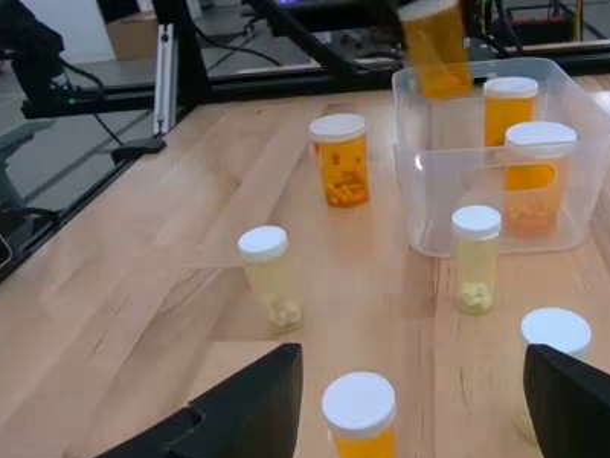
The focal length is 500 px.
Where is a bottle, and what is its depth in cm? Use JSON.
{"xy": [263, 243], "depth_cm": 26.4}
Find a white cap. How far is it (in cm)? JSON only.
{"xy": [357, 397], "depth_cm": 16.7}
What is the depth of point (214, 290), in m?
0.320
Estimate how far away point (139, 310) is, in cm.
30.9
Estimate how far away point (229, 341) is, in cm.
28.1
